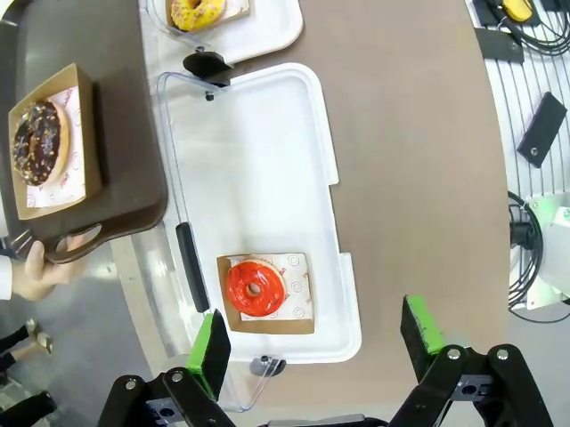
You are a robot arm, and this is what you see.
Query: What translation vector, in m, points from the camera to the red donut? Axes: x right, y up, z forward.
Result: (-0.037, -0.094, 0.466)
